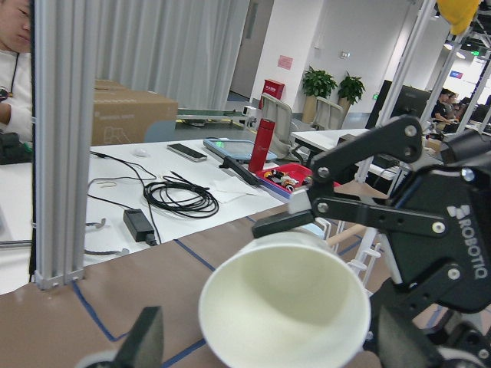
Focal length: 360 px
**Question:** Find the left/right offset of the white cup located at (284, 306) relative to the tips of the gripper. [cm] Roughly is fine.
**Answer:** right: 1 centimeter

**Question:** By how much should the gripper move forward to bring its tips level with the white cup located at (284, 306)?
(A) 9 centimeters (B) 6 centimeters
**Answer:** (B) 6 centimeters

